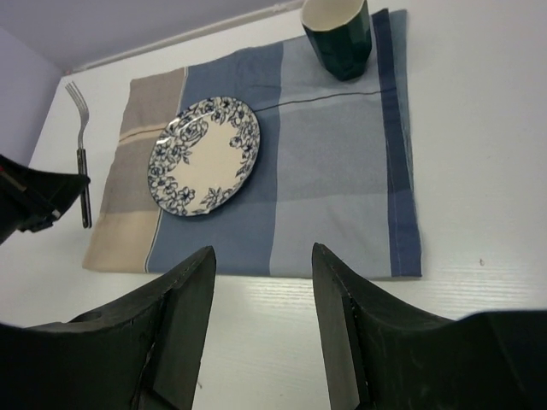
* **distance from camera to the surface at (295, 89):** 52.5 cm
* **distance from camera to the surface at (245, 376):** 41.4 cm
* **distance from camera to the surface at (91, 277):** 57.3 cm
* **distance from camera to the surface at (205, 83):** 61.7 cm
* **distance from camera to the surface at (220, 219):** 50.1 cm
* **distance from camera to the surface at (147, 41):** 76.1 cm
